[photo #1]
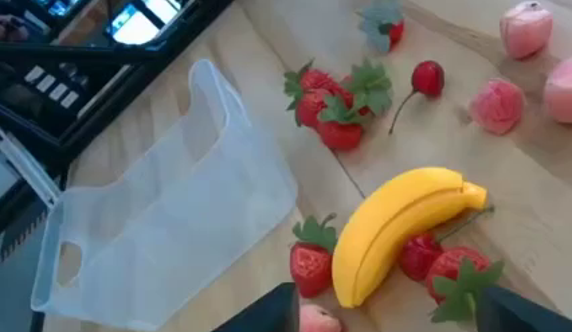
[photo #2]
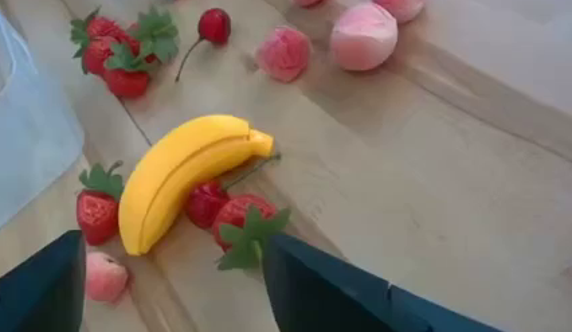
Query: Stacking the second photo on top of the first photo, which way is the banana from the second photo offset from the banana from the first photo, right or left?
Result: left
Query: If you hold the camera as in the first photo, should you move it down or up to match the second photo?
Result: down
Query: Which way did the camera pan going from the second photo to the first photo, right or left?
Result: left
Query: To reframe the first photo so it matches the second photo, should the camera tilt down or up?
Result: down
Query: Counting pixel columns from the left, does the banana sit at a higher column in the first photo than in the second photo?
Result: yes
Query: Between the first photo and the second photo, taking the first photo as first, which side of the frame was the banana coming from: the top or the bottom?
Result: the bottom
